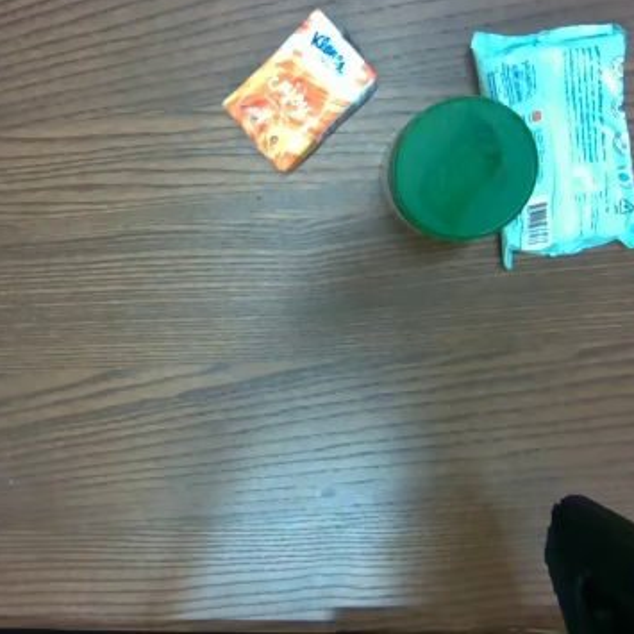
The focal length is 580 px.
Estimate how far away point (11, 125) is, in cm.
37.2
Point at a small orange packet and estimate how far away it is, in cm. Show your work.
Position in the image: (308, 88)
Endpoints: (253, 142), (351, 45)
Size in the image = √((351 − 253)² + (142 − 45)²) = 138 px
Real size ≈ 7.4 cm
Depth = focal length × real size / size in the image = 580 × 7.4 / 138 = 31.1 cm
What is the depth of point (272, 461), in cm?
39.4
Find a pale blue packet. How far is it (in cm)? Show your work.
Position in the image: (550, 72)
Endpoints: (546, 30), (579, 251)
Size in the image = √((579 − 546)² + (251 − 30)²) = 223 px
Real size ≈ 11.9 cm
Depth = focal length × real size / size in the image = 580 × 11.9 / 223 = 31.0 cm
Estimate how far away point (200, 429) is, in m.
0.396
